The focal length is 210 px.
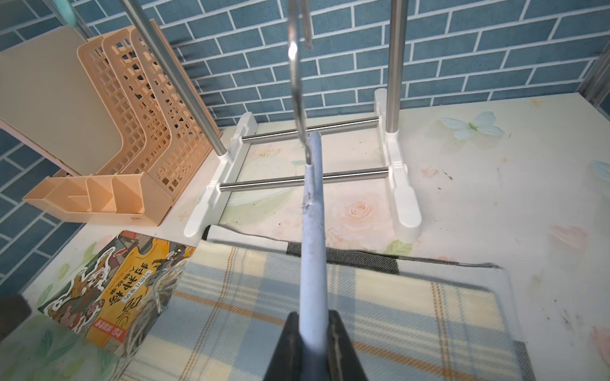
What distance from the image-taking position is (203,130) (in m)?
0.439

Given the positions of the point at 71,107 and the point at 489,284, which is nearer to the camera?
the point at 489,284

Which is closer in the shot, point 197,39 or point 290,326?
point 290,326

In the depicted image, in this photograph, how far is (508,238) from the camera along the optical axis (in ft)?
1.007

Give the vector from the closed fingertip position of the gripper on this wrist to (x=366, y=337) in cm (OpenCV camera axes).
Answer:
(6.7, 9.9, 15.3)

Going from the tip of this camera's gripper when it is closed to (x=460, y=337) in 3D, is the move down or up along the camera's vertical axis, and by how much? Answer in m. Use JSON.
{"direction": "down", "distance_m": 0.087}

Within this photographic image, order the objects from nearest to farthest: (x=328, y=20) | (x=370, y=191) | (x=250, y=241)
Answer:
(x=250, y=241) < (x=370, y=191) < (x=328, y=20)

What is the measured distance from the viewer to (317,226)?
0.098 meters

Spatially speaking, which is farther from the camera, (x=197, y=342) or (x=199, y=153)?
(x=199, y=153)

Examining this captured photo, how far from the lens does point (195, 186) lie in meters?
0.533

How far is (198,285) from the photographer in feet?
1.081

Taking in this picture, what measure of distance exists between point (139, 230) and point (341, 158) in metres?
0.480

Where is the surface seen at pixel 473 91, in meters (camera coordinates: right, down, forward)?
(0.403, -0.243, 0.524)

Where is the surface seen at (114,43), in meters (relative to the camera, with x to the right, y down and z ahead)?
(-0.419, -0.312, 0.464)

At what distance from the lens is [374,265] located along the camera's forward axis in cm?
31.4

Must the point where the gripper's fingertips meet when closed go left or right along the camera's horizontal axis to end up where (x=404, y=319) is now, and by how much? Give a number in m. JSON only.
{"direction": "right", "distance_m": 0.111}

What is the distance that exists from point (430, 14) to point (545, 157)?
334 millimetres

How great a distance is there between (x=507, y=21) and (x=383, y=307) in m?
0.565

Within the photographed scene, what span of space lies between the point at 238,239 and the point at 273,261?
0.102m

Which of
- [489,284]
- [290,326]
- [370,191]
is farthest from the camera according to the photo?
[370,191]

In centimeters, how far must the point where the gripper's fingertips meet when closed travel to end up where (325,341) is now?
2.3

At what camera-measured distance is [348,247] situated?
1.151ft

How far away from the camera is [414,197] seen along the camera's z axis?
33.2 centimetres

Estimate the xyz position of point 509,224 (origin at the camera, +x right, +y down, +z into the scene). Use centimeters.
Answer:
(29.9, 3.7, 31.8)

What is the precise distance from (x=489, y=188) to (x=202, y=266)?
0.491 metres

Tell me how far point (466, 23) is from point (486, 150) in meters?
0.248

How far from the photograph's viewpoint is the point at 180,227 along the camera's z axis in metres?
0.456
